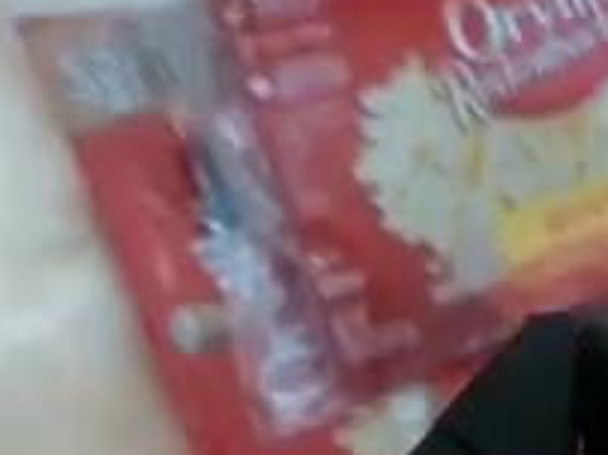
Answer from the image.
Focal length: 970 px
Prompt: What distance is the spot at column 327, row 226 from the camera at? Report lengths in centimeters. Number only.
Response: 22.5

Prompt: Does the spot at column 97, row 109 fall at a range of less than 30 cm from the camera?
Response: yes

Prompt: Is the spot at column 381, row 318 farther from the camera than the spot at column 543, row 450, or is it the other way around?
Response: spot at column 381, row 318

